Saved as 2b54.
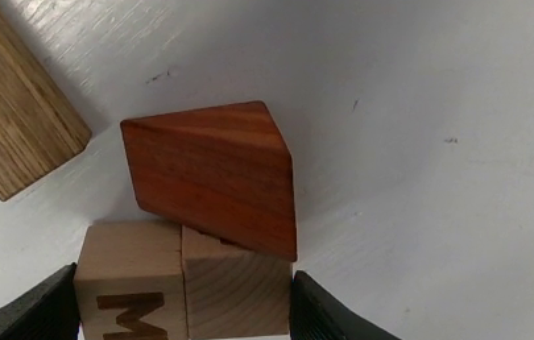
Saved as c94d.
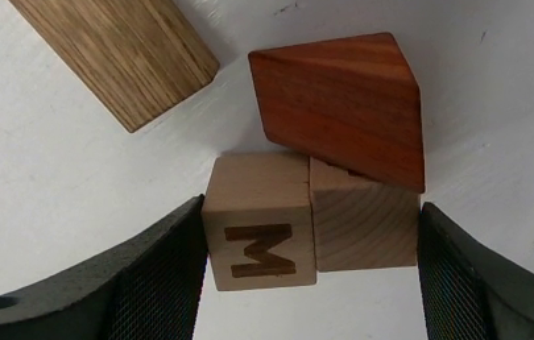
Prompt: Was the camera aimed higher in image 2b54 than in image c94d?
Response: yes

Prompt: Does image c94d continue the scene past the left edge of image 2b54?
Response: yes

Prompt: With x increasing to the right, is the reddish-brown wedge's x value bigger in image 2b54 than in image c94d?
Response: no

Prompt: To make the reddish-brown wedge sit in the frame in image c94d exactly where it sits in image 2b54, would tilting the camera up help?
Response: yes

